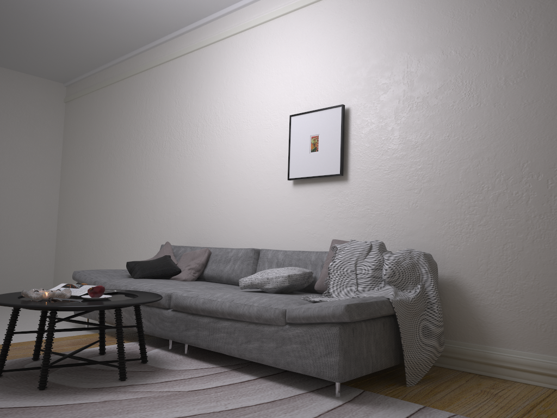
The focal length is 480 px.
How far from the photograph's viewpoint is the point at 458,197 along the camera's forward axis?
3.24 metres

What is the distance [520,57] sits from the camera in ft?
9.97

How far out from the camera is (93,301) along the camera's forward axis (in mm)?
2718

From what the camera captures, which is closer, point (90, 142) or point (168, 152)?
point (168, 152)

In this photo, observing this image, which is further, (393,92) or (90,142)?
(90,142)

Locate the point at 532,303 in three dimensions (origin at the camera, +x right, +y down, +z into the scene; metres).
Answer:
(1.40, 0.56, 2.89)

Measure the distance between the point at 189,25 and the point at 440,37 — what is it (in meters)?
3.08

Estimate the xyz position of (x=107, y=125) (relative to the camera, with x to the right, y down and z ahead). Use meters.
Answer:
(-2.59, -1.14, 6.56)

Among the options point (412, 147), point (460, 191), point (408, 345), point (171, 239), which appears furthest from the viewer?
point (171, 239)

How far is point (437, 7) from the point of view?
11.3ft

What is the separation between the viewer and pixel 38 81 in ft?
23.8

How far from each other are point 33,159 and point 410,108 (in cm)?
599

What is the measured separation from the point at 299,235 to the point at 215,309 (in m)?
1.32

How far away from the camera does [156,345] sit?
3583mm

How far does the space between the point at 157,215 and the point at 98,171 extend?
5.41ft

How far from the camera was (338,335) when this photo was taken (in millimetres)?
2405

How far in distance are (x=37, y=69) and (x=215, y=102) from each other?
3581 mm

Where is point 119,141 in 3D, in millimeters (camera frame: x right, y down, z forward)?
(-2331, -887, 6314)

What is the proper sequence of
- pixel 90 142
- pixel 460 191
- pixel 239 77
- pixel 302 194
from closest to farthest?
1. pixel 460 191
2. pixel 302 194
3. pixel 239 77
4. pixel 90 142

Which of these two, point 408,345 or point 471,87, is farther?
point 471,87

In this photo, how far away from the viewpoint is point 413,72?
139 inches

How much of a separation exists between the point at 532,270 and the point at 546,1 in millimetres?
1646

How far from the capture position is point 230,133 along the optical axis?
485 centimetres
